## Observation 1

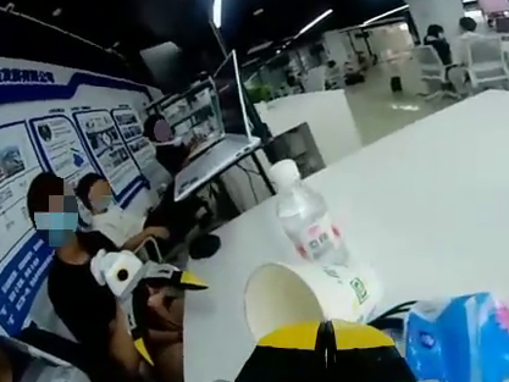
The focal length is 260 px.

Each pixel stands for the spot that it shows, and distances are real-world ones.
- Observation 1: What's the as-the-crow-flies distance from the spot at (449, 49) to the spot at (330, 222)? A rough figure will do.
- 137 in
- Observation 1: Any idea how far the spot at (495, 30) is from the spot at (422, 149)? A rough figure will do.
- 131 in
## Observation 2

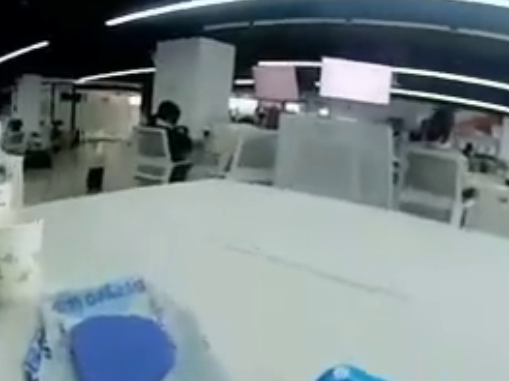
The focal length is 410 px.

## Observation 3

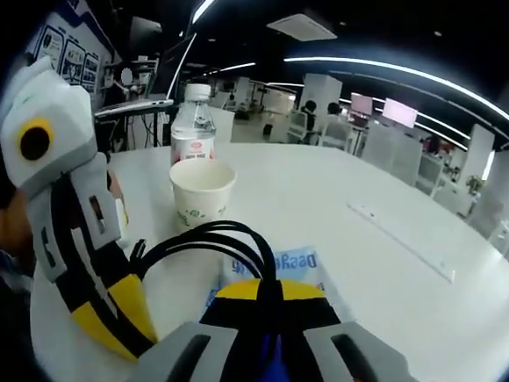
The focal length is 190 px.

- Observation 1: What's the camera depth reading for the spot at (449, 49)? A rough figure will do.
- 86 in
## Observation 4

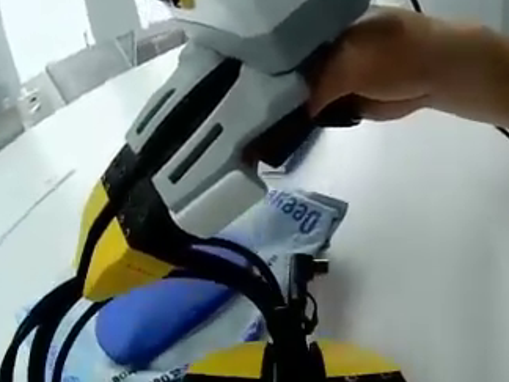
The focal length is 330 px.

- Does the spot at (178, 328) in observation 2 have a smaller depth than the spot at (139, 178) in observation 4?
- no
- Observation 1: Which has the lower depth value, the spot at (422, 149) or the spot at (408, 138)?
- the spot at (422, 149)
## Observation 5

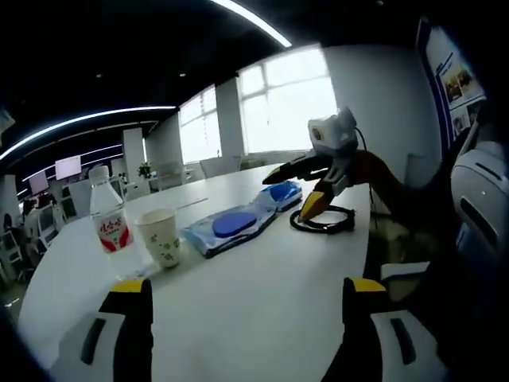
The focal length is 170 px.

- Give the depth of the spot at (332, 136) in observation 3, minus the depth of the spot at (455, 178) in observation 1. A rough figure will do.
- 90 in
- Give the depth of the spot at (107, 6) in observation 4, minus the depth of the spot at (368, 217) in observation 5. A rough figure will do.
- 85 in
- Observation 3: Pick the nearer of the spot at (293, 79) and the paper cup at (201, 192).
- the paper cup at (201, 192)
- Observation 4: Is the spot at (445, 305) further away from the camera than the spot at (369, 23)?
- yes
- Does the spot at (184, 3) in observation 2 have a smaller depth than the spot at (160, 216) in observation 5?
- no
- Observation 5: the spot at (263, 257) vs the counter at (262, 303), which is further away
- the spot at (263, 257)
